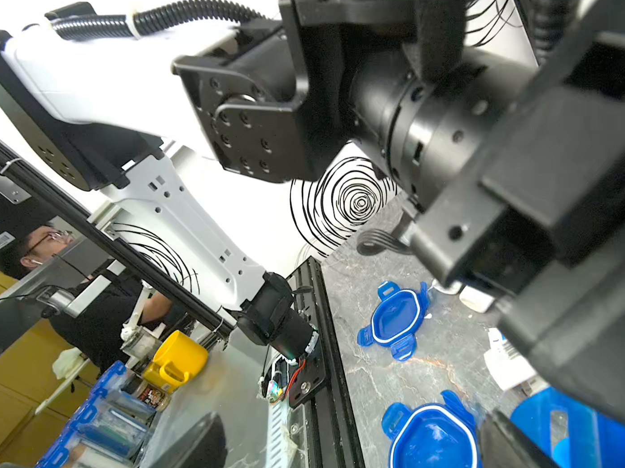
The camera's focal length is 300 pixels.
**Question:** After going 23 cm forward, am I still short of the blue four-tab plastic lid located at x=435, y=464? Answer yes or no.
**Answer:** no

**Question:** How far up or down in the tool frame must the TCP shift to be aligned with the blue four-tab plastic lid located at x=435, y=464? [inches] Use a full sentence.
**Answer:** In gripper coordinates, the vertical correction needed to align with the blue four-tab plastic lid located at x=435, y=464 is 7.0 in down.

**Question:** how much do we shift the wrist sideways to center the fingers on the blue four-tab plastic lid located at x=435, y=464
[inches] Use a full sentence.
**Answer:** Measured left/right from the fingertips, the blue four-tab plastic lid located at x=435, y=464 sits 2.7 in right.

